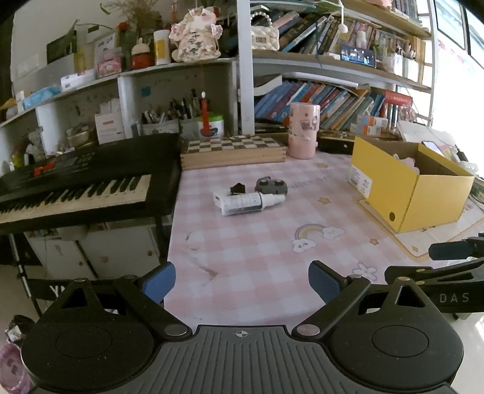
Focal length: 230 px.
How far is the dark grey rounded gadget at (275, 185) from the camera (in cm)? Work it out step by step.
True span ≈ 6.0 cm
Opposite edges: (255, 185), (287, 186)
Span in the image = √((287 − 255)² + (186 − 185)²) = 32 px
Distance = focal length × true span ÷ span in the image = 230 × 6.0 ÷ 32 = 43.1 cm
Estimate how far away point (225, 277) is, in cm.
28.2
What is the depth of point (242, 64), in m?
0.578
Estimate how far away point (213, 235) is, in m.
0.354
